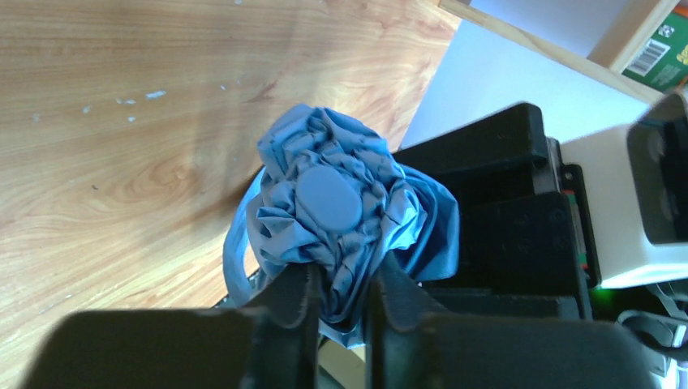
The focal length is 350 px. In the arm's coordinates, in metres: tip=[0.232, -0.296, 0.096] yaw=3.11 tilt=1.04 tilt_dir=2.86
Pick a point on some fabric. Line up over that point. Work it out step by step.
Fabric: at (337, 206)
Where the gripper would land: (186, 143)
Offset right in the image ≈ -0.005 m, ignoring height (the point only appears right of the landing spot because of the viewpoint)
Offset up in the image ≈ 0.041 m, ignoring height (the point only appears below the landing spot because of the viewpoint)
Image right, in the arm's axes = (cos(yaw), sin(yaw)) = (cos(3.11), sin(3.11)) = (-1.000, 0.032)
Image up, in the arm's axes = (-sin(yaw), cos(yaw)) = (-0.032, -1.000)
Move = offset right * image right + offset up * image up = -0.005 * (-1.000, 0.032) + 0.041 * (-0.032, -1.000) = (0.004, -0.041) m
New position = tip + move = (0.232, -0.296) + (0.004, -0.041) = (0.236, -0.337) m
Distance to move = sqrt(0.004^2 + (-0.041)^2) = 0.041 m
Lined up before moving (within 0.02 m)? 0.041 >= 0.02, so no
